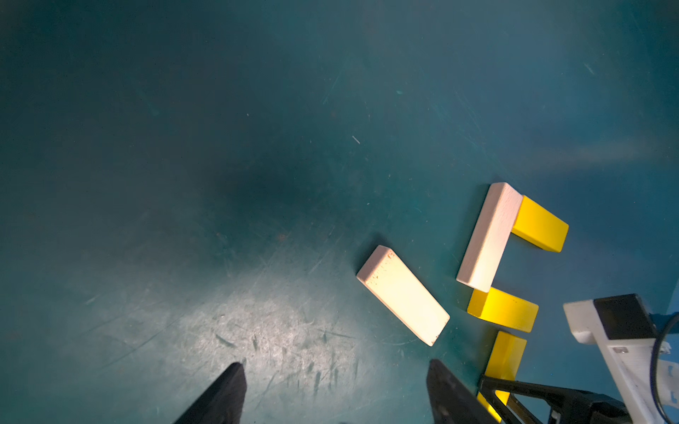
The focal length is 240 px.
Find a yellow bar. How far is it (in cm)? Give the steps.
Location: (538, 227)
Edge pixels: (532, 243), (548, 211)
Size in pixels = √((548 - 532)² + (243 - 211)²) = 36 px
Actual size ≈ 3.2 cm
Distance from the camera = focal length · actual size / size in pixels = 240 · 3.2 / 36 = 21.3 cm
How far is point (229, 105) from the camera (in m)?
0.124
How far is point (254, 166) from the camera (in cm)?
13.3
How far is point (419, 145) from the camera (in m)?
0.174
